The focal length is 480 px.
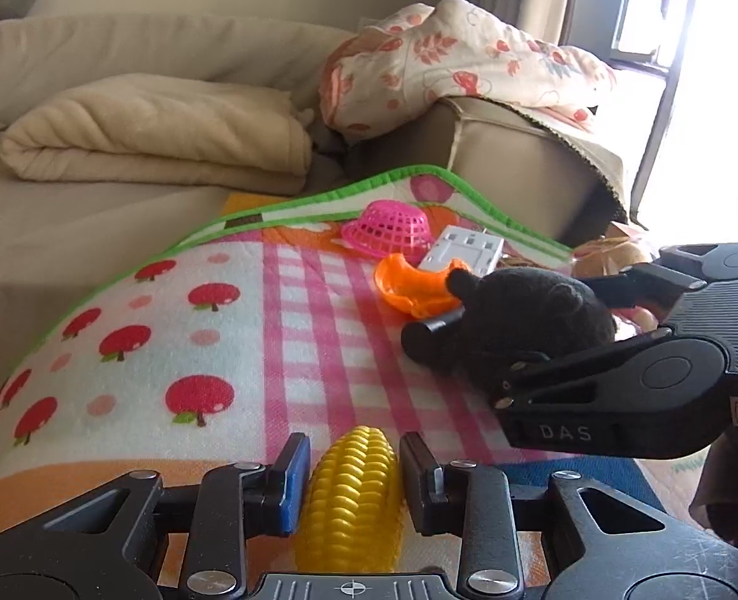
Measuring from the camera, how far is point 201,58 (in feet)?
2.85

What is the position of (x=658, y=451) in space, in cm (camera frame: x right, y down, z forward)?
(8.9, 4.5, 12.1)

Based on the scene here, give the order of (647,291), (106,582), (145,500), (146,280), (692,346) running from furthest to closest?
(146,280), (647,291), (692,346), (145,500), (106,582)

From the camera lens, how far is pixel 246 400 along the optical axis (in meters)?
0.20

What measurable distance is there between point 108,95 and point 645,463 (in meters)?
0.72

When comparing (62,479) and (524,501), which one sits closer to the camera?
(524,501)

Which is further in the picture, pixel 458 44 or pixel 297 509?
pixel 458 44

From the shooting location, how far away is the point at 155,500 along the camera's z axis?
80 millimetres

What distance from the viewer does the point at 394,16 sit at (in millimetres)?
652

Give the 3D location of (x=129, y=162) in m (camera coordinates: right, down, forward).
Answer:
(-0.323, -0.191, 0.574)

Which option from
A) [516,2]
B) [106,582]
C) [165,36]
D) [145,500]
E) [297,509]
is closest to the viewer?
[106,582]

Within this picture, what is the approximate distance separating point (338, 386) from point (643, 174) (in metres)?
2.99

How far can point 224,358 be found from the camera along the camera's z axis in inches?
8.80

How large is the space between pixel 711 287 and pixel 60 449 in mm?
283

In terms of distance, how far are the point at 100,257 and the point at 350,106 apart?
0.35 meters

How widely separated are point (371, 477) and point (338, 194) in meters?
0.38

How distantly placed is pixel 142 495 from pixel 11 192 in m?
0.65

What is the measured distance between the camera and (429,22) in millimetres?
540

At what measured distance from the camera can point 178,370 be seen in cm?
21.1

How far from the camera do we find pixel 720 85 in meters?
1.94

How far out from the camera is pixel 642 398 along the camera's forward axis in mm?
127

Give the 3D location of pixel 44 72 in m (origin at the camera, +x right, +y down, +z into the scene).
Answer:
(-0.694, -0.510, 0.773)

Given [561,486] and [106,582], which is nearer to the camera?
[106,582]
